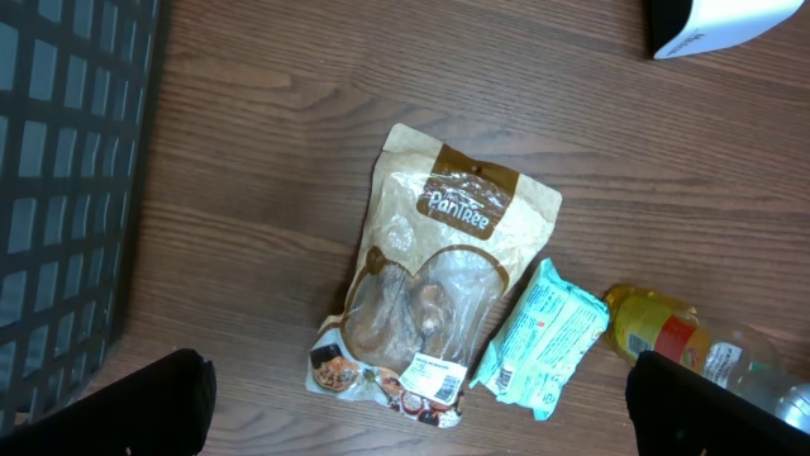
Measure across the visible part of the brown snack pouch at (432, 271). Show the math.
Physical span: about 21.3 cm
Edge pixels: (379, 402), (478, 161)
Span in the image = sqrt((478 - 379)^2 + (402 - 161)^2) = 261 px
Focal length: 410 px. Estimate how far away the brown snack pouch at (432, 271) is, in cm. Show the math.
Depth = focal length * physical span / span in the image = 410 * 21.3 / 261 = 33.5 cm
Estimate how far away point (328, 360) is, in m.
0.322
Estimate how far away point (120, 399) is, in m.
0.068
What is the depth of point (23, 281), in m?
0.200
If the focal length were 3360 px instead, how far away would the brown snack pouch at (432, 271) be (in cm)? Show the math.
Depth = focal length * physical span / span in the image = 3360 * 21.3 / 261 = 274.2 cm
